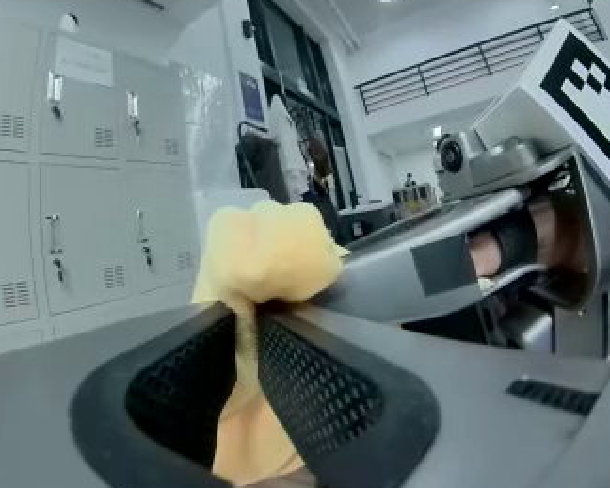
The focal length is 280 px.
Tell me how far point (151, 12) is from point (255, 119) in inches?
48.76

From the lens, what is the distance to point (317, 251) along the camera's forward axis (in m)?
0.107

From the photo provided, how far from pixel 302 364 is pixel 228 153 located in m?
1.595

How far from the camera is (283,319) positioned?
102 mm

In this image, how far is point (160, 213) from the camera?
959mm

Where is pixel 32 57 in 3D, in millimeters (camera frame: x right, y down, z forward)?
(-793, -503, 470)

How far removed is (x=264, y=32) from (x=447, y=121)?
4.579 metres

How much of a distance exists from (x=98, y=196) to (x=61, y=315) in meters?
0.376

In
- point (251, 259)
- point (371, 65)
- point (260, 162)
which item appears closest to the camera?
point (251, 259)

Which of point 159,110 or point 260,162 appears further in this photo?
point 260,162

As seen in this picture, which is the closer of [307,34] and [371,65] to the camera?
[307,34]

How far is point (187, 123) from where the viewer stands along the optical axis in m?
1.120

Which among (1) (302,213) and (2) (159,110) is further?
(2) (159,110)

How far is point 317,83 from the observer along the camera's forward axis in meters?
4.644

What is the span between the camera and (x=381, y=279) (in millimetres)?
111

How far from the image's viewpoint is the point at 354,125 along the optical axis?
5.400 metres

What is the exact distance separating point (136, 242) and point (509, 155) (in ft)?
3.268

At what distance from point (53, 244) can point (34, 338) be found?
0.881ft

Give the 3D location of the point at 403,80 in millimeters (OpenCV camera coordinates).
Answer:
(2271, -3358, 5412)

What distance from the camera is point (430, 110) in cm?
552.0

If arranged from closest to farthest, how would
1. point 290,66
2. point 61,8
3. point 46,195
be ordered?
point 46,195
point 61,8
point 290,66

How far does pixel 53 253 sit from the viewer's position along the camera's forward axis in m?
0.616

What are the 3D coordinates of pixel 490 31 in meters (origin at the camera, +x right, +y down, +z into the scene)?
(4.114, -4.003, 4.473)
